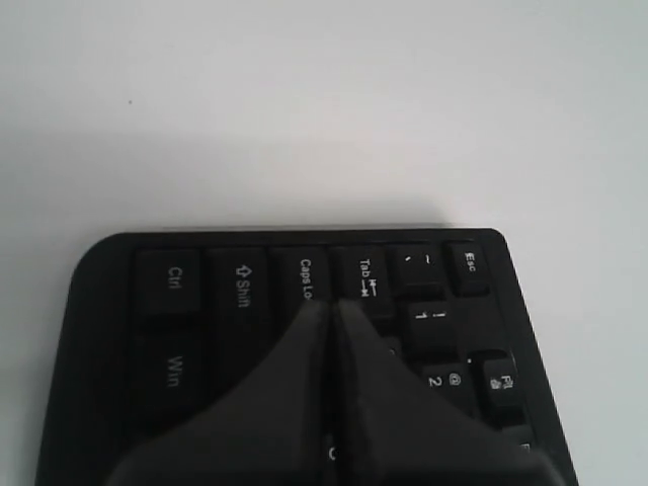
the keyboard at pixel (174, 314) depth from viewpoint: 5 inches
